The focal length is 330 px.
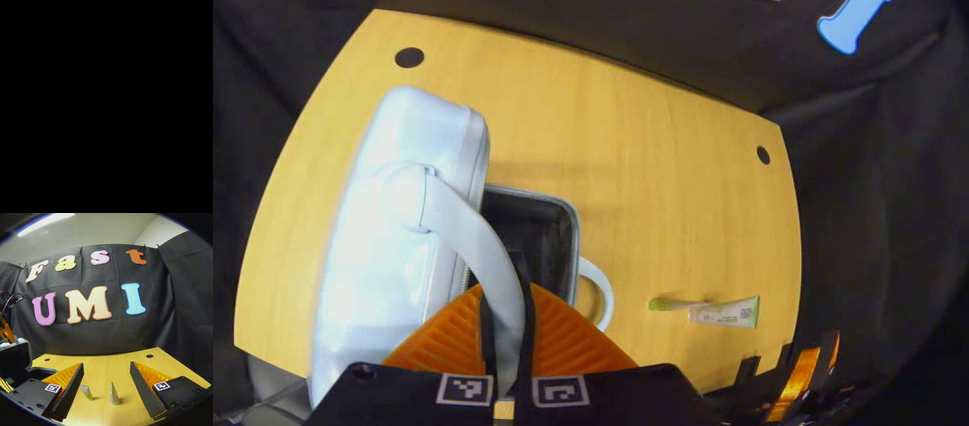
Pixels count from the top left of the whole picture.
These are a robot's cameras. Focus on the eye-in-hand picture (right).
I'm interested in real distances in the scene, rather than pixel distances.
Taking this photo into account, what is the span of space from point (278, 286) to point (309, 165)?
0.665 ft

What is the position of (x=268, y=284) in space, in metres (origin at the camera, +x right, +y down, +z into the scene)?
(-0.402, 0.141, 0.250)

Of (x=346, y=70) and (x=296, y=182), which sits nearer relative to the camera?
(x=296, y=182)

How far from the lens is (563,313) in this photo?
123mm

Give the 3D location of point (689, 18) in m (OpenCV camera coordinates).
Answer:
(0.203, -0.376, 0.461)

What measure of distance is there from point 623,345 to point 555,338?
406 millimetres

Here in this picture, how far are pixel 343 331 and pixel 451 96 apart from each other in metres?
0.447

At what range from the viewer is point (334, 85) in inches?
13.69

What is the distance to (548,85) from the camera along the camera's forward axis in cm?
51.9

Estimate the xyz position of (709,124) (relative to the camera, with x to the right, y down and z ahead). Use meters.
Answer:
(0.277, -0.211, 0.670)

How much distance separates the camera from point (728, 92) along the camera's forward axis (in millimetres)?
684

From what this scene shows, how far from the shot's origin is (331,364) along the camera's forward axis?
0.097 meters

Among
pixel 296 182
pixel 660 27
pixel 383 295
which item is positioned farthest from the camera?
pixel 660 27

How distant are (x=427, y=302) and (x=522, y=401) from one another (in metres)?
0.080

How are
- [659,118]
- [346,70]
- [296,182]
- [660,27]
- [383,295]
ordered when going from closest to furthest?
1. [383,295]
2. [296,182]
3. [346,70]
4. [660,27]
5. [659,118]

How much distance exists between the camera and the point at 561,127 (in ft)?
1.663

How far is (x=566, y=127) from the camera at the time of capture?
0.511 metres

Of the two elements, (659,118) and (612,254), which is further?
(659,118)

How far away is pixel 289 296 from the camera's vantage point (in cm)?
26.4

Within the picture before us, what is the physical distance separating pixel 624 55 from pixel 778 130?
0.560 meters

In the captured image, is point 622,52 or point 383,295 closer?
point 383,295

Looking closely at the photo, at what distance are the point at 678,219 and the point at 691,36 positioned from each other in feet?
1.271

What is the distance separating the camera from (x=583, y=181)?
1.629 feet
